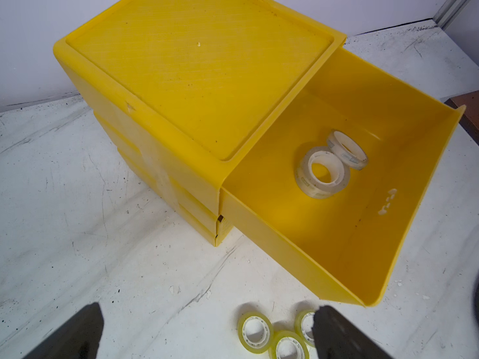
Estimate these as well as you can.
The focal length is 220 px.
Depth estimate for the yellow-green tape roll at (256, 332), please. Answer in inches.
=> 12.1 in
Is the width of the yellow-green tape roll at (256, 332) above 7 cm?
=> no
